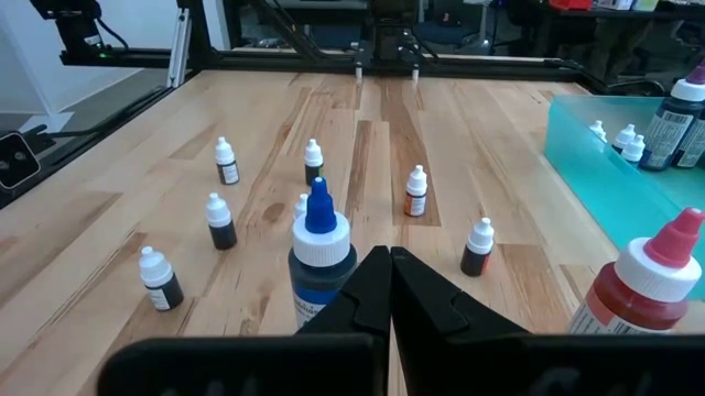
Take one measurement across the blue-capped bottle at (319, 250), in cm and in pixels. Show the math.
Real size ~ 3.1 cm
Endpoints: (289, 255), (351, 246)
Size in pixels = sqrt((351 - 289)**2 + (255 - 246)**2) = 63 px
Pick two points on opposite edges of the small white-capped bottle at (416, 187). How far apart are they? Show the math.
Real size ~ 4.7 cm
Endpoints: (414, 216), (418, 165)
Size in pixels = sqrt((418 - 414)**2 + (216 - 165)**2) = 51 px
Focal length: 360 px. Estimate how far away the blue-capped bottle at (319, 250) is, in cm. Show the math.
Depth = focal length * real size / size in pixels = 360 * 3.1 / 63 = 17.7 cm
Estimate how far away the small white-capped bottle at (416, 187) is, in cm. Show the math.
Depth = focal length * real size / size in pixels = 360 * 4.7 / 51 = 33.2 cm
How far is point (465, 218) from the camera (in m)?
0.334
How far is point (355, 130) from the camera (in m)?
0.487
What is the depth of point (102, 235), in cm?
30.4
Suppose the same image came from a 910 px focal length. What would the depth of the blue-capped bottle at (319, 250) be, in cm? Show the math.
Depth = focal length * real size / size in pixels = 910 * 3.1 / 63 = 44.8 cm
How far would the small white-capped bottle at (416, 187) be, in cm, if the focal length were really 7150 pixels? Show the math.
Depth = focal length * real size / size in pixels = 7150 * 4.7 / 51 = 658.9 cm
